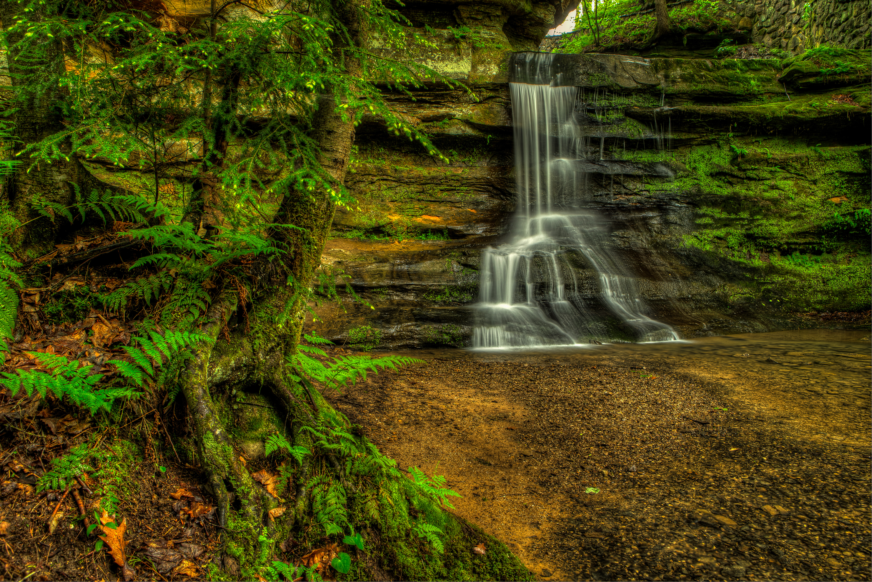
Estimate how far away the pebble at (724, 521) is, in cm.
275.4
